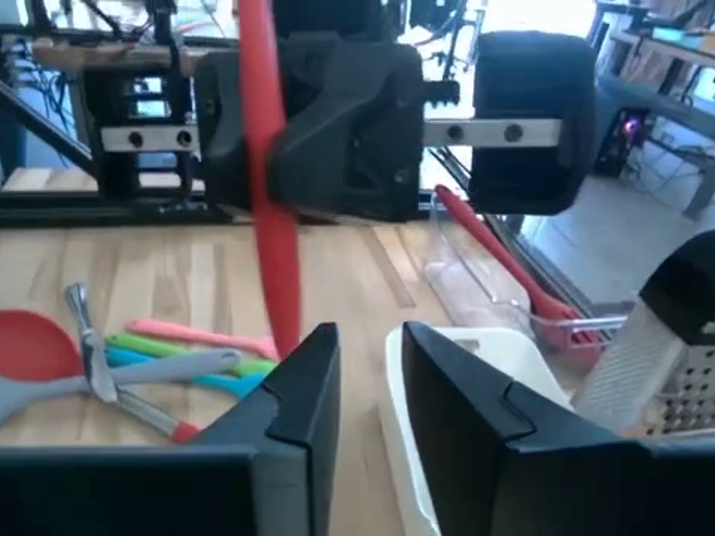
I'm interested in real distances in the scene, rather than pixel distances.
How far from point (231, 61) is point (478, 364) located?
124 mm

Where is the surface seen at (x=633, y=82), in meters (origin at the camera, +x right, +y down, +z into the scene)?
(1.911, -1.285, 3.430)

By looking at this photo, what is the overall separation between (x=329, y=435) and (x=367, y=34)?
0.522 feet

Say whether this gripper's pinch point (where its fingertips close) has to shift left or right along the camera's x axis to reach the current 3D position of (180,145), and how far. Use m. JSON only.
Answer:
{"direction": "left", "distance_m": 0.073}

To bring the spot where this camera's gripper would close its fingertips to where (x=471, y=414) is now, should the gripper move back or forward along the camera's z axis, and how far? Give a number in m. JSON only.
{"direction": "back", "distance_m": 0.040}

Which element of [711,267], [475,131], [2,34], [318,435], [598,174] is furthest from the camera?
[598,174]

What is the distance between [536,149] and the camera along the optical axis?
17.8 cm

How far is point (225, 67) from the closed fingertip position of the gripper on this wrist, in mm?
105

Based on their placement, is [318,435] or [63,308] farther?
[63,308]

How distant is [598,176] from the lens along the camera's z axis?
3458 millimetres

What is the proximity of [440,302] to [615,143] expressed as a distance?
3.34 meters

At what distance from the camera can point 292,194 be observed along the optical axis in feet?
0.37

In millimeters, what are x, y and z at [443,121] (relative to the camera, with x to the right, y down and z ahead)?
(29, -50, 168)

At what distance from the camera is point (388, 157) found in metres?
0.16

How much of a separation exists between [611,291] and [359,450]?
7.079 ft

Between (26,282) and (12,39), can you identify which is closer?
(26,282)

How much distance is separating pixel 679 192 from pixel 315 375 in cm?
378.5

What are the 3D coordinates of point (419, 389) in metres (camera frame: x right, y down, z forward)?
(0.012, 0.023, 0.093)

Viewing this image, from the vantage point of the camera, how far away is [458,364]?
84 mm

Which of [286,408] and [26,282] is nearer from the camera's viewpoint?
[286,408]

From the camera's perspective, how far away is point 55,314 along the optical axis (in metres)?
0.49

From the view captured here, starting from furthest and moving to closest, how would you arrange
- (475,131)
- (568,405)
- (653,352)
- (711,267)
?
(568,405) > (653,352) > (711,267) > (475,131)

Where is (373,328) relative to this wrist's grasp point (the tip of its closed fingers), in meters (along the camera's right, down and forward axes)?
(0.012, 0.050, 0.441)

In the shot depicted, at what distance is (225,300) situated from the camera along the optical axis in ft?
1.81

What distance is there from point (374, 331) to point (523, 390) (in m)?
0.47

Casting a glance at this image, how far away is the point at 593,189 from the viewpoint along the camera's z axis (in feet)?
10.60

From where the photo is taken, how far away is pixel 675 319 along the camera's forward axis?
1.090 feet
